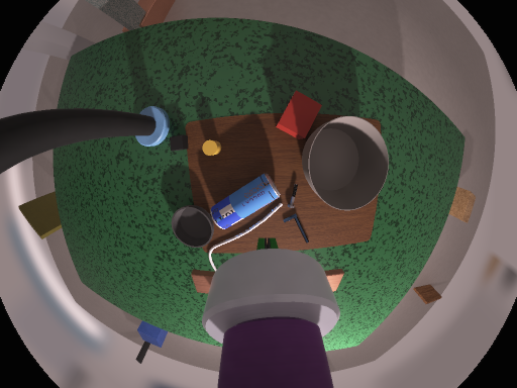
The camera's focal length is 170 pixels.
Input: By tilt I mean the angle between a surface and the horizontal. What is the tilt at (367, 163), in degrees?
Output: Roughly 78°.
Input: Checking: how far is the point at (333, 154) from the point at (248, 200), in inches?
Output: Roughly 7.7 inches.
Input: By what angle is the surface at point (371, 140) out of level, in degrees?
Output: Roughly 85°.
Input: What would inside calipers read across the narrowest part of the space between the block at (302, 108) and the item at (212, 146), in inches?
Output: Roughly 4.5 inches.
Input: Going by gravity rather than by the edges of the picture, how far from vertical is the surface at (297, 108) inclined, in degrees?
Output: Roughly 90°.
